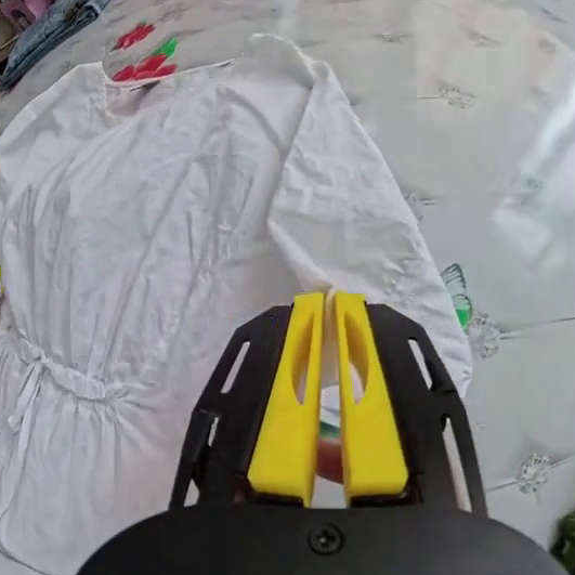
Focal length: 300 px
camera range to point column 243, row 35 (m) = 0.38
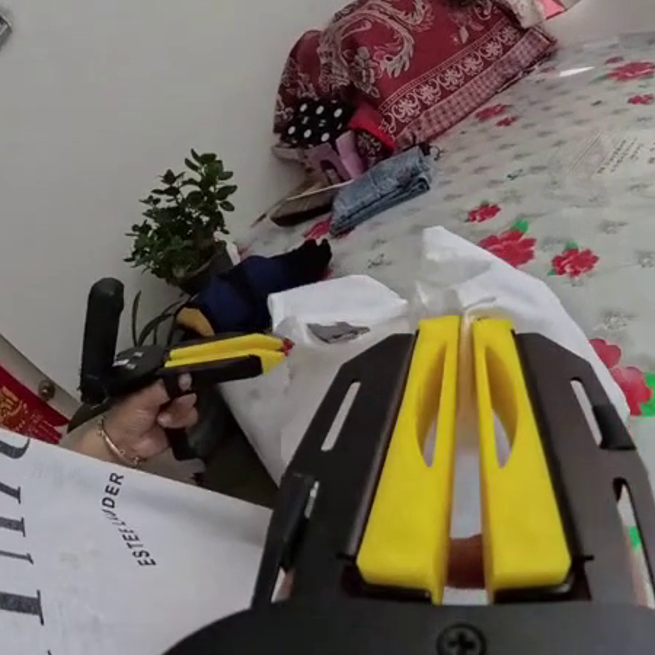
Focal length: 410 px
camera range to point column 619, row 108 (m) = 1.02
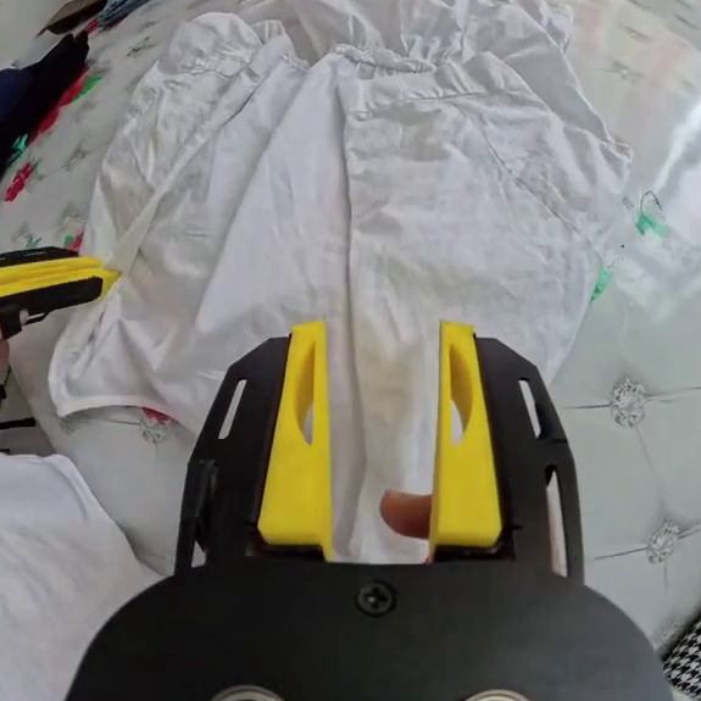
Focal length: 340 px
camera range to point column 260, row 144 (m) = 0.29
